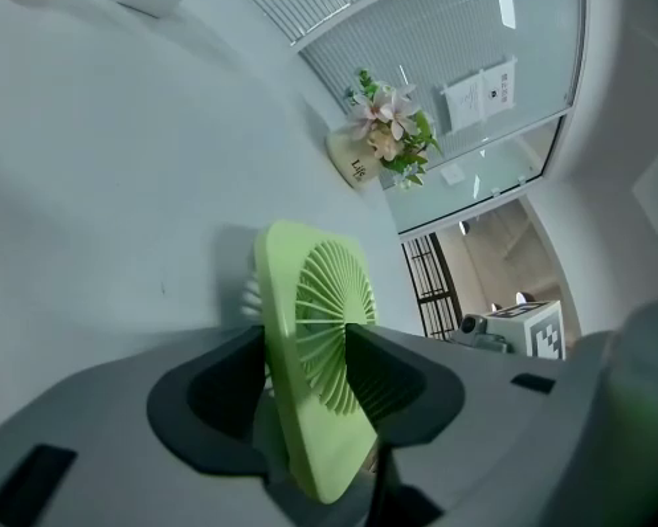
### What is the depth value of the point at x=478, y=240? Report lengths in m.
5.852

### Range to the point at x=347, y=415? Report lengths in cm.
10.8

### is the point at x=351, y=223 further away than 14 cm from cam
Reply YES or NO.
YES

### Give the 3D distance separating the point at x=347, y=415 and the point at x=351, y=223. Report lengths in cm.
26.6

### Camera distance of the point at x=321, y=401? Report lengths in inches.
3.9

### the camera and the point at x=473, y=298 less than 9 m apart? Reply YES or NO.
YES

